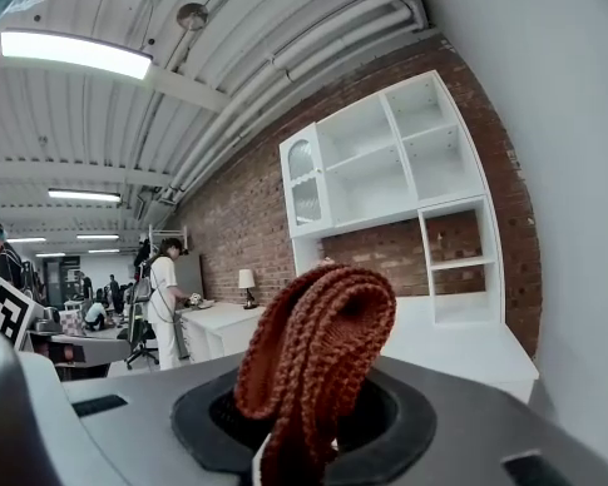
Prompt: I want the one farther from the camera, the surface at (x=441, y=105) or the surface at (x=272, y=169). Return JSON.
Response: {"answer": "surface at (x=272, y=169)"}

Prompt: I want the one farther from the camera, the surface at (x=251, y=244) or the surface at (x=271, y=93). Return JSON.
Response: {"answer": "surface at (x=251, y=244)"}

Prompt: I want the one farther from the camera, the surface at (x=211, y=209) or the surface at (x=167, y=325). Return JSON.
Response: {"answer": "surface at (x=211, y=209)"}

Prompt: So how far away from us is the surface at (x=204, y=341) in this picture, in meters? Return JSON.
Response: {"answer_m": 1.54}

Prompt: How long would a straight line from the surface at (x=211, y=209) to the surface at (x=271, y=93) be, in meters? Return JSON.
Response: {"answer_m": 1.76}

